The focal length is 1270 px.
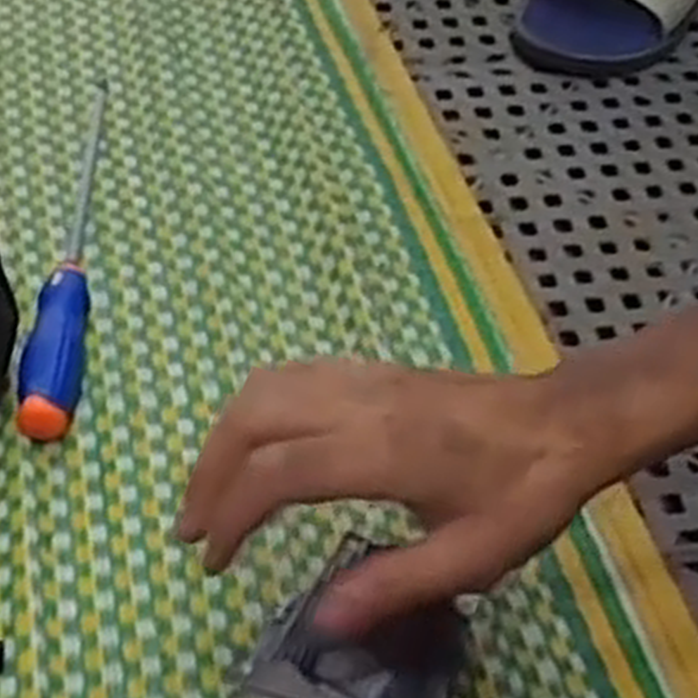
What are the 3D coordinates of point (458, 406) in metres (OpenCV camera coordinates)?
(0.041, 0.021, 0.474)

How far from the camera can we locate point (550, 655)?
592 millimetres

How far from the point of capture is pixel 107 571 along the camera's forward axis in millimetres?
607

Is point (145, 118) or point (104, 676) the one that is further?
point (145, 118)

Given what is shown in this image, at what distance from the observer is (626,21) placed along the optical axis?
85.3cm

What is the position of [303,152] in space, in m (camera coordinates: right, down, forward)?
(-0.029, -0.123, 0.788)

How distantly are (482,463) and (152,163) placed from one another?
397mm

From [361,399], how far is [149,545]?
194 millimetres

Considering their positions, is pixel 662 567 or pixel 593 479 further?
pixel 662 567

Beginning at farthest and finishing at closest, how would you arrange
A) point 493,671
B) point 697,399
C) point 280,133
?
1. point 280,133
2. point 493,671
3. point 697,399

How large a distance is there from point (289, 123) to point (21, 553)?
336mm

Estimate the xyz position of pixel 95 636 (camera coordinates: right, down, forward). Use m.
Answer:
(-0.115, 0.130, 0.586)

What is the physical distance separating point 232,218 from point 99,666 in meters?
0.286

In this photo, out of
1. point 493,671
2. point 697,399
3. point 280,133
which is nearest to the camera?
point 697,399

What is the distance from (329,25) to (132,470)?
0.383 metres

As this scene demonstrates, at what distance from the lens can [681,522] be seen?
0.644 metres

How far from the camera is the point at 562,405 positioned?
1.591 ft

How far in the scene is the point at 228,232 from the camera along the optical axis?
2.457ft

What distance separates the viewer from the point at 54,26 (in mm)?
873

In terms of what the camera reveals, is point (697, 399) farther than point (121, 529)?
No

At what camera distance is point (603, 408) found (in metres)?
0.480

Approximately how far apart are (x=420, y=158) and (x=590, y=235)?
117 millimetres

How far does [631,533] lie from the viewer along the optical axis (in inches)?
24.85
